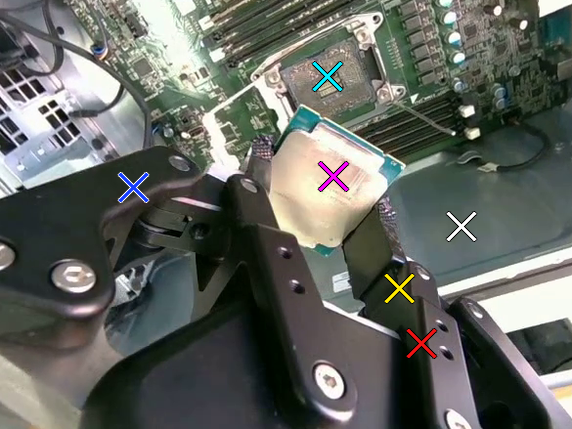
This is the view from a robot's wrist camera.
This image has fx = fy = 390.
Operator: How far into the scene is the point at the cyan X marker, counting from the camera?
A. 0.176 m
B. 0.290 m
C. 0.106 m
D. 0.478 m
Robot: B
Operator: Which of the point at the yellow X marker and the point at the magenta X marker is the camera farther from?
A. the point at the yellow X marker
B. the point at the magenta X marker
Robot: B
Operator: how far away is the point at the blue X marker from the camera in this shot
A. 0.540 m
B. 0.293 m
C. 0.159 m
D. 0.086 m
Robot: D
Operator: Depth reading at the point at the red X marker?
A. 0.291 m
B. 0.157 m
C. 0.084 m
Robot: C
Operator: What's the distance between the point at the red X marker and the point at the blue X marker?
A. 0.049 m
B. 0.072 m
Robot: B
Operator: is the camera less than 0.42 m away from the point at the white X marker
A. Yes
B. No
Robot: A
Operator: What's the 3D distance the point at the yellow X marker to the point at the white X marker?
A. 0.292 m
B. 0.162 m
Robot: B
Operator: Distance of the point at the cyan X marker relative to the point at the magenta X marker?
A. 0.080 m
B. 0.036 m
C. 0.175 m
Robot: C
